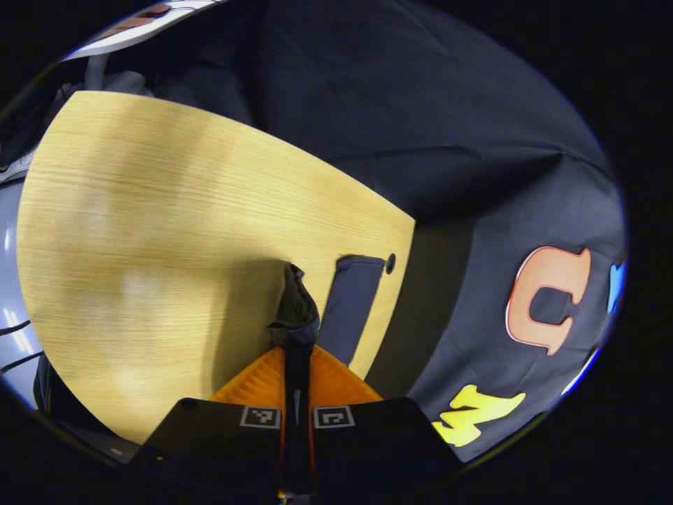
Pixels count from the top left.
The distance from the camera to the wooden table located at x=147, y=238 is 13.2cm.
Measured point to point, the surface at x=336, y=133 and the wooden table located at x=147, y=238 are 63.7cm apart.
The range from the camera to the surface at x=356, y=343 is 52.0cm.
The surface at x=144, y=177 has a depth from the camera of 11.8cm.
